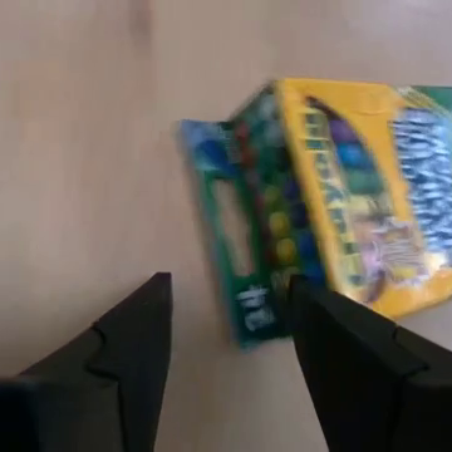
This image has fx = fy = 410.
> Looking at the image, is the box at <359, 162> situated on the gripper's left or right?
Right for the box at <359, 162>.
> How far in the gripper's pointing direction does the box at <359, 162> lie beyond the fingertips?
1.6 centimeters in the pointing direction.
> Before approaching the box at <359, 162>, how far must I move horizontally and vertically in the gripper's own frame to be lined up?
It's 3.4 centimeters to the right and 3.2 centimeters up.
